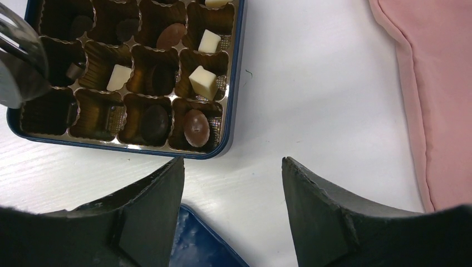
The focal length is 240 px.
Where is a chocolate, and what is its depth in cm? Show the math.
Position in the image: (195, 122)
Opposite edges: (183, 128), (209, 128)
Apparent size = 209 - 183 = 26 px
Actual size ≈ 2.4 cm
Distance = focal length × actual size / apparent size = 240 × 2.4 / 26 = 22.2 cm
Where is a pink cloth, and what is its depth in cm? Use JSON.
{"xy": [428, 24], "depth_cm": 22.9}
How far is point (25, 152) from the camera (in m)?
0.251
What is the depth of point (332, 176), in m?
0.235
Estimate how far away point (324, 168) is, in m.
0.236
